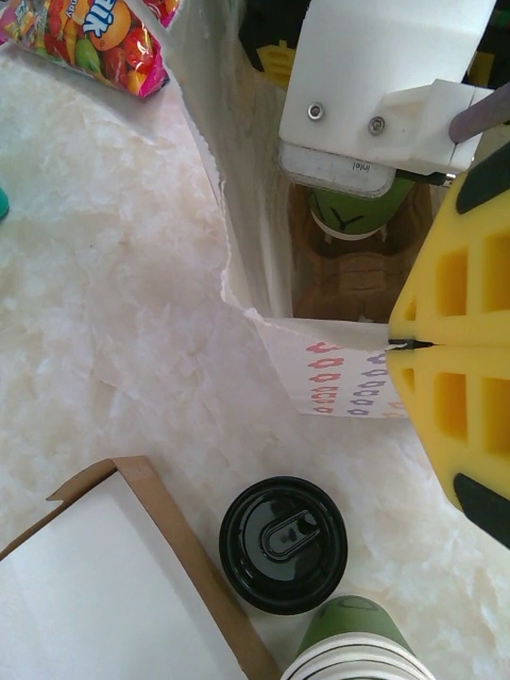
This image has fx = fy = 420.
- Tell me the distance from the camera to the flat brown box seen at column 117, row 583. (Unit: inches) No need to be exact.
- Approximately 12 inches
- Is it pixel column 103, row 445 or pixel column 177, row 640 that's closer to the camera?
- Pixel column 177, row 640
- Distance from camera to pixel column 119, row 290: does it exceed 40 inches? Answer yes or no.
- No
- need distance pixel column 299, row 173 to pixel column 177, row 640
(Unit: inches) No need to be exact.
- Approximately 13 inches
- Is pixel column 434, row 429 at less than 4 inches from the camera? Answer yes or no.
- Yes
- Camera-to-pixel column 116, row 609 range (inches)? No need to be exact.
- Approximately 12 inches
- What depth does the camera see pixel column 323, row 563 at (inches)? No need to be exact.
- Approximately 12 inches
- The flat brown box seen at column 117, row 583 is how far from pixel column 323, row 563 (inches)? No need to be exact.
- Approximately 6 inches
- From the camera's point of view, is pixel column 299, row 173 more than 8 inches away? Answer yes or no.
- No
